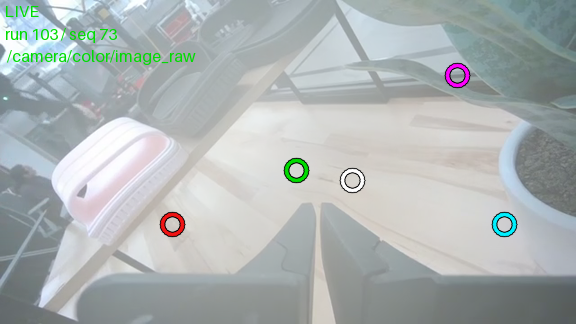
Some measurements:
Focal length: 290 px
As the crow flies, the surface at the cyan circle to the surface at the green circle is 262 mm.
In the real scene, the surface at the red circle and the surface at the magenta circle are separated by 525 mm, point to point.
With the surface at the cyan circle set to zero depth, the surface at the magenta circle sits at 112 mm.
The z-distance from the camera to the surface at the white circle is 341 mm.
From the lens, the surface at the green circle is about 427 mm away.
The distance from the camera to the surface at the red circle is 563 mm.
